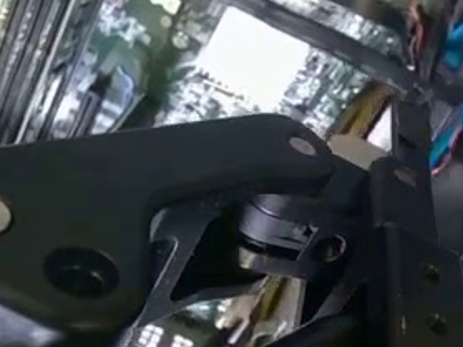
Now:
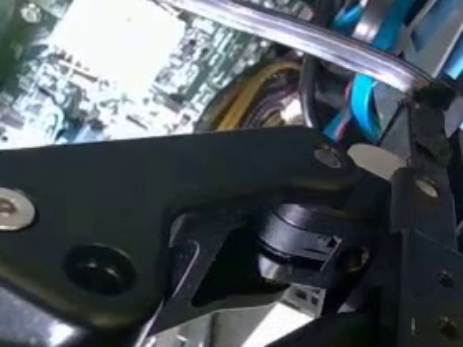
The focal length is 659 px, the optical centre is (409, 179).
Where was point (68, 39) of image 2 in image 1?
[209, 60]
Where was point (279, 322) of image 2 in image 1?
hidden
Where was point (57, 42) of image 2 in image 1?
[201, 64]
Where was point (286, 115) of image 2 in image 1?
hidden
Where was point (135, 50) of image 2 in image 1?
[267, 69]
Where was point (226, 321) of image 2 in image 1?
hidden
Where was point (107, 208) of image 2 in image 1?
on the gripper
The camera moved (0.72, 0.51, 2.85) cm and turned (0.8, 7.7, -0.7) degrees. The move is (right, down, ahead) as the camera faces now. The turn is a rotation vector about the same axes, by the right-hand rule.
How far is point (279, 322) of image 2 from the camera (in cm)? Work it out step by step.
Same point in image 1: hidden, so can't triangulate
Depth: about 20.9 cm
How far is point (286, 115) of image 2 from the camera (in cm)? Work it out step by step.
Same point in image 1: hidden, so can't triangulate
Depth: about 27.0 cm
